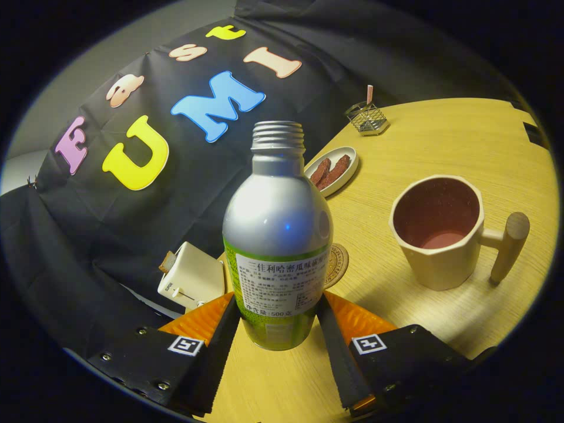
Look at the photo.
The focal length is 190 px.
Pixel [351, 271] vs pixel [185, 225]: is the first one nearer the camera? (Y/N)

Y

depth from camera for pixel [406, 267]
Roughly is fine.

approximately 21 cm

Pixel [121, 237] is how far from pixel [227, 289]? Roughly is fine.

approximately 59 cm

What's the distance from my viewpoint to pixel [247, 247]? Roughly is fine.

approximately 9 cm

